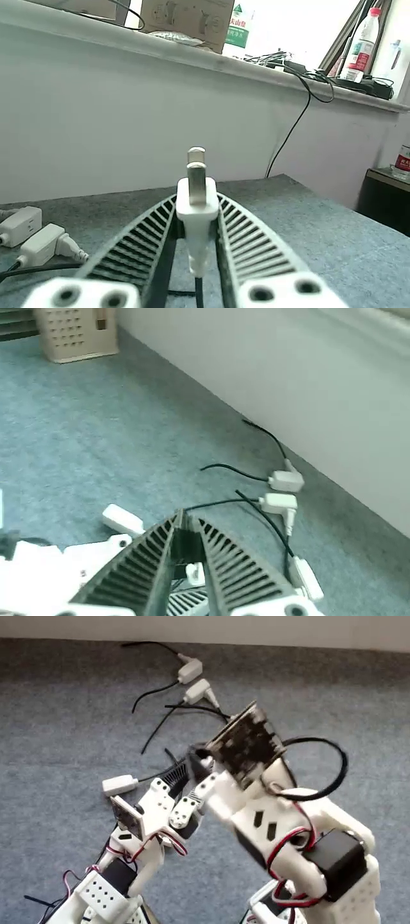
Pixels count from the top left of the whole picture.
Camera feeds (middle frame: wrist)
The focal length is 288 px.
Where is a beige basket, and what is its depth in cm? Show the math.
Location: (76, 334)
Edges: (41, 336), (116, 330)
Size in pixels = sqrt((116 - 41)^2 + (336 - 330)^2) = 75 px
Real size ≈ 13.8 cm
Distance from the camera = focal length * real size / size in pixels = 288 * 13.8 / 75 = 53.0 cm
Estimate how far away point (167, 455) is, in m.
0.47
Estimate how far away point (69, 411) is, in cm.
48.7
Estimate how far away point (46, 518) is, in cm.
36.4
